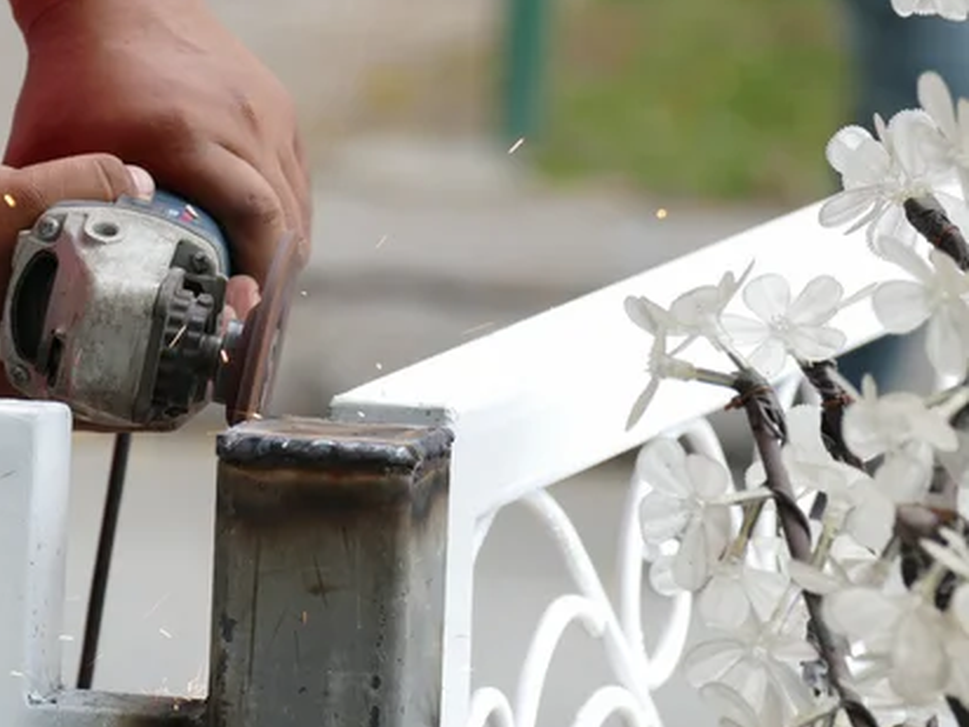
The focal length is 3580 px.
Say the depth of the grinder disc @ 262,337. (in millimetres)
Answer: 1654 millimetres
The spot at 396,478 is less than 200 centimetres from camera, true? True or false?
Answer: True
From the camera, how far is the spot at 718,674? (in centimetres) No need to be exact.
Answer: 135 centimetres
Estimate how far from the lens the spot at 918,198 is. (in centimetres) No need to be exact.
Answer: 137 centimetres
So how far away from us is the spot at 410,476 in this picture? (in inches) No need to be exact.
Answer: 53 inches
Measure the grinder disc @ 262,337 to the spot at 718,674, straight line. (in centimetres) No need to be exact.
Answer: 37 centimetres
